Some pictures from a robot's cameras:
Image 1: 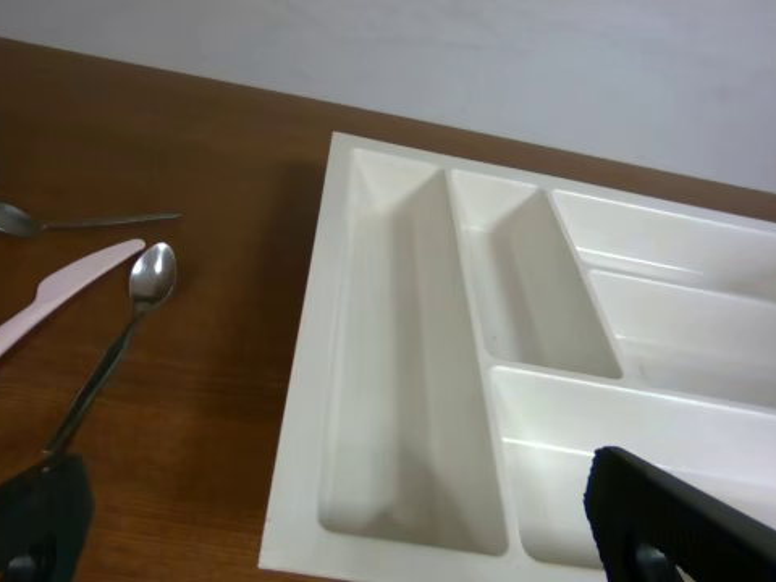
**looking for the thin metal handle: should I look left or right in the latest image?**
Left

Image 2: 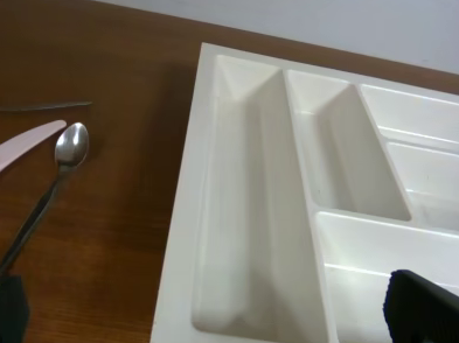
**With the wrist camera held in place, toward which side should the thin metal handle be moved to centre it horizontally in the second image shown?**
Right

